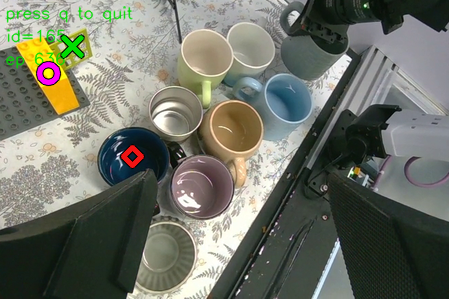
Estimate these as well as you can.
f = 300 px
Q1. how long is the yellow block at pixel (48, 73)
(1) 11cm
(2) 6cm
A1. 1

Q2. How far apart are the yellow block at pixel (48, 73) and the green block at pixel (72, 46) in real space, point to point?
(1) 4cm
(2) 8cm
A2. 2

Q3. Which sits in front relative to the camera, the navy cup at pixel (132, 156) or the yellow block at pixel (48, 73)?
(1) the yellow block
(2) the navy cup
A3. 1

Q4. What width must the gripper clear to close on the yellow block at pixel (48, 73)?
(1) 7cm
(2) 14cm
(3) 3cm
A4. 3

